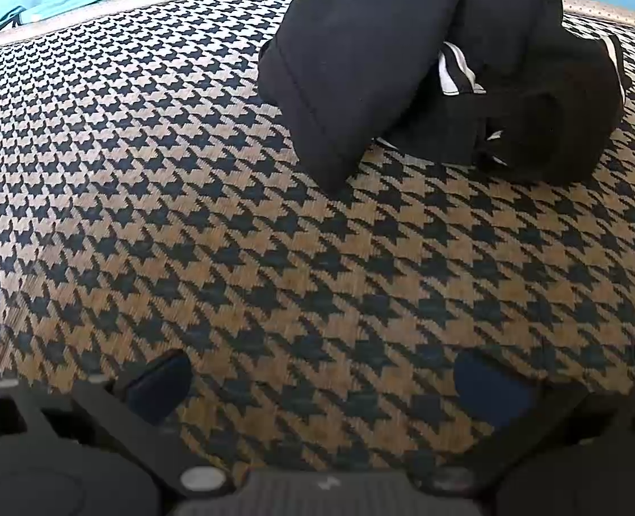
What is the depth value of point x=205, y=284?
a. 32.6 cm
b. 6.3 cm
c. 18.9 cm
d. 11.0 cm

c

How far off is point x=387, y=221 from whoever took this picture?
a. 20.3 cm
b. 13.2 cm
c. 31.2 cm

a

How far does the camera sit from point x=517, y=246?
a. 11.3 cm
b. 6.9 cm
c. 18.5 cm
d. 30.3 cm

c

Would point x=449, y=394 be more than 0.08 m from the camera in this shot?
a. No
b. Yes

b

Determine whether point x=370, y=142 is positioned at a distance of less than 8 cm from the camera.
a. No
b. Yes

a

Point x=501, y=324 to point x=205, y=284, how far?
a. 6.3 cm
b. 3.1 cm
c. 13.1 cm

c

